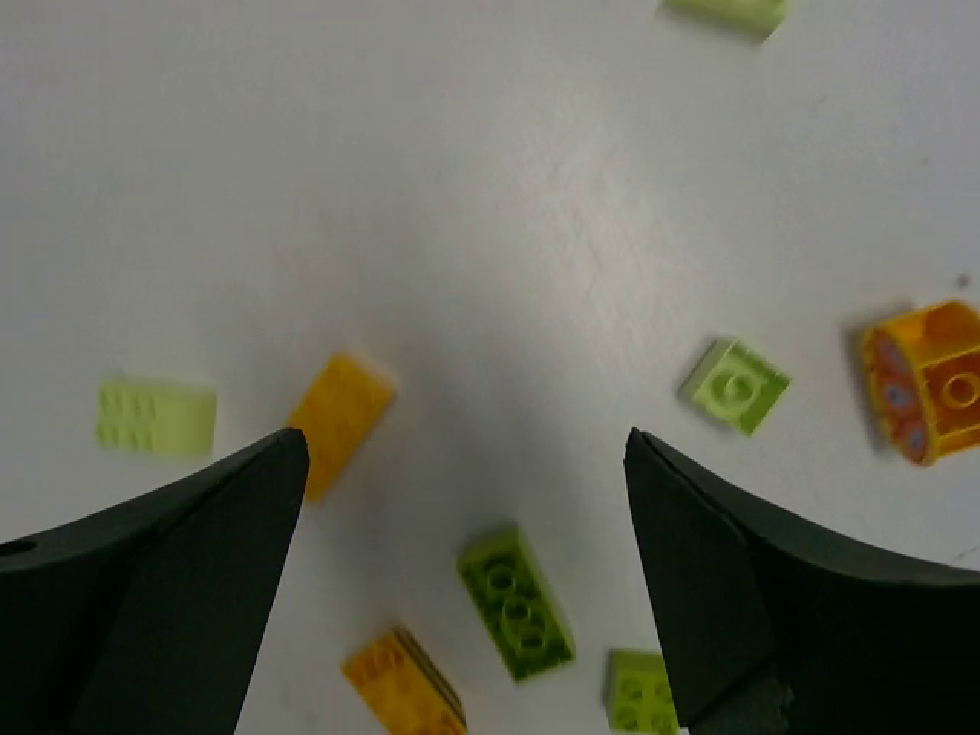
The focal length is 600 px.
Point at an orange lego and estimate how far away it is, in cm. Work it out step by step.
Pixel: (342, 406)
Edges: (298, 406), (357, 448)
Size in the image = sqrt((357 - 298)^2 + (448 - 406)^2) = 72 px
Real size: about 3.2 cm
Distance from the camera = focal length * real size / size in the image = 600 * 3.2 / 72 = 26.7 cm
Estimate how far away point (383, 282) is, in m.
0.278
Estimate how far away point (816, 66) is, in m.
0.256
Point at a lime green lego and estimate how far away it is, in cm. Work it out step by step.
Pixel: (506, 582)
Edges: (484, 541), (548, 668)
Size in the image = sqrt((548 - 484)^2 + (668 - 541)^2) = 142 px
Real size: about 6.5 cm
Distance from the camera = focal length * real size / size in the image = 600 * 6.5 / 142 = 27.5 cm
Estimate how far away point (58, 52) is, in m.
0.273
